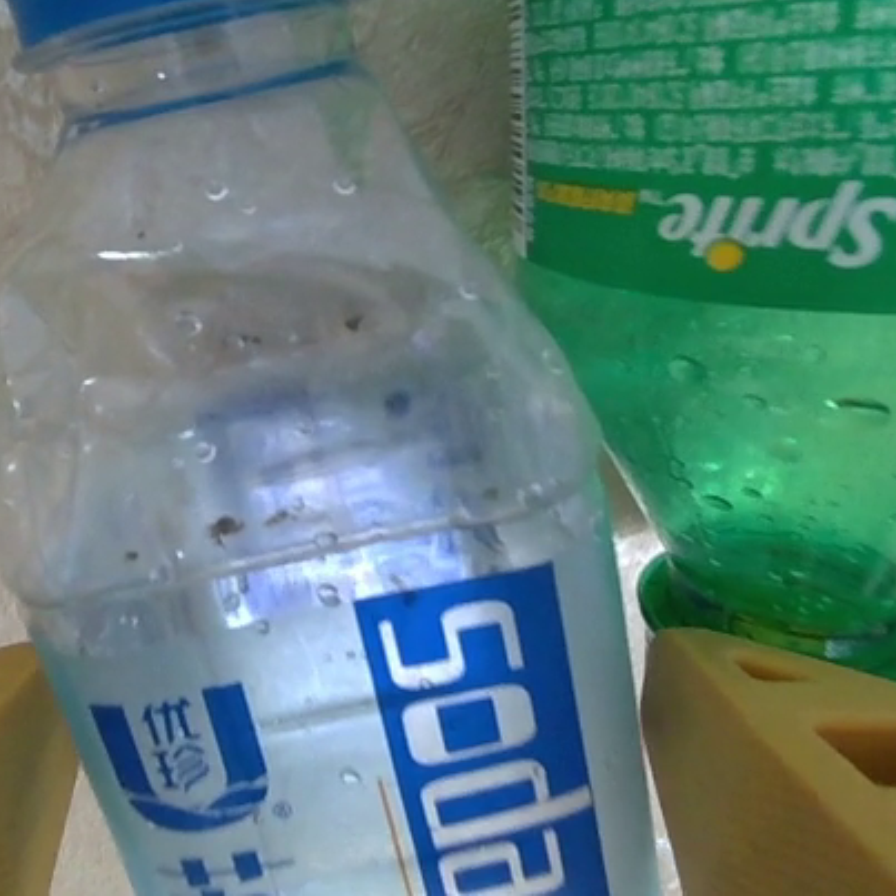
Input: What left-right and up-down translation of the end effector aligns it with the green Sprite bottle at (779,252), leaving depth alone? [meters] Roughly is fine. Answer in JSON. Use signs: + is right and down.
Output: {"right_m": 0.03, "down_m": -0.05}
